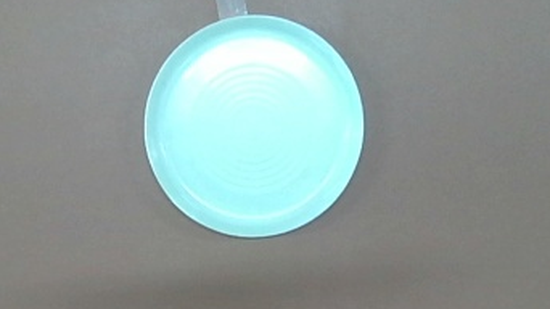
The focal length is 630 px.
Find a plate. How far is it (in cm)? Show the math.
Pixel: (256, 118)
Opposite edges: (254, 15), (254, 237)
Apparent size = 237 - 15 = 222 px
Physical size ≈ 18.6 cm
Distance = focal length * physical size / apparent size = 630 * 18.6 / 222 = 52.8 cm
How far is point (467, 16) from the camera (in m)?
0.510
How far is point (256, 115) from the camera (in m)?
0.528
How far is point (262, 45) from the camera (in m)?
0.517
